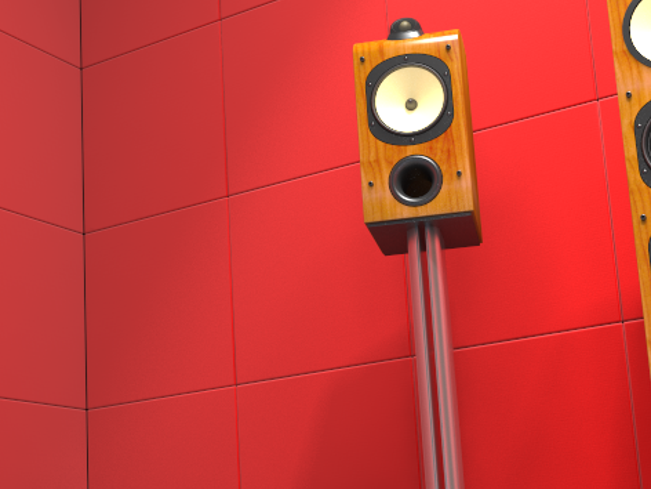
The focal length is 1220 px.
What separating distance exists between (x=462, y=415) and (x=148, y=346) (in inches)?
37.1

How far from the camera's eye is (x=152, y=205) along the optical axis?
3338 mm

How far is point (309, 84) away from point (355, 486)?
3.36 feet

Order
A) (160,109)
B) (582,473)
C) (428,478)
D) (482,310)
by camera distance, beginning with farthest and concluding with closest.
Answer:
(160,109), (482,310), (582,473), (428,478)

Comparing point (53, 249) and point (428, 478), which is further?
point (53, 249)

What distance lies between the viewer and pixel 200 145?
10.8 feet

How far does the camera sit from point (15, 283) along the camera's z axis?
318 centimetres

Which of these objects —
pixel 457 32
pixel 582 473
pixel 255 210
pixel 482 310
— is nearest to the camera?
pixel 457 32

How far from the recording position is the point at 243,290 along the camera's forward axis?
312cm

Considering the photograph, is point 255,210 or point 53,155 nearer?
point 255,210

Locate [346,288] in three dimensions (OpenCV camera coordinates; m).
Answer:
(0.05, 0.11, 2.96)

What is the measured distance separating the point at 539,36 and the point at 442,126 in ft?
2.13

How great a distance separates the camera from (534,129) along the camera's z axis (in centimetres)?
279

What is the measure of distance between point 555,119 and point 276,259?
2.56 ft

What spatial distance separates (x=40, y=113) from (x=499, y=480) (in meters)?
1.64

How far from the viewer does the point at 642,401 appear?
8.29ft

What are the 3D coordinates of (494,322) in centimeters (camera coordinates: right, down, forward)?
(38, 18, 274)

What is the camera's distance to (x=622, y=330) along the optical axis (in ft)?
8.47

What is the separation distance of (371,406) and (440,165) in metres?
0.79

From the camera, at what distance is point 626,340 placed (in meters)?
2.57

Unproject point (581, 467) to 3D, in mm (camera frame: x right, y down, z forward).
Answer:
(539, 470, 2562)

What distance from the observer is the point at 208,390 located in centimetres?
312

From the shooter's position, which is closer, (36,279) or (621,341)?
(621,341)
